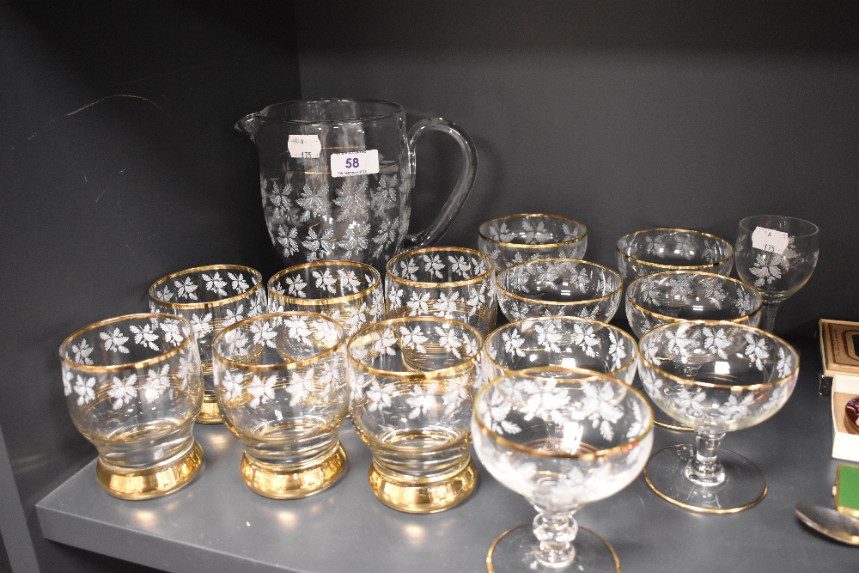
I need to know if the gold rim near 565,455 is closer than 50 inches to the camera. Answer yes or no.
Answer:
Yes
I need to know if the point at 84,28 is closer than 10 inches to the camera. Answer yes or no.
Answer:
No
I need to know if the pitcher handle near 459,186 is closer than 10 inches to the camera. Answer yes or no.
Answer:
No
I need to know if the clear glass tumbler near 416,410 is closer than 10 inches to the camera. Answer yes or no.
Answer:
No
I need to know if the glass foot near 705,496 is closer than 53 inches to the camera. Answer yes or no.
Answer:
Yes
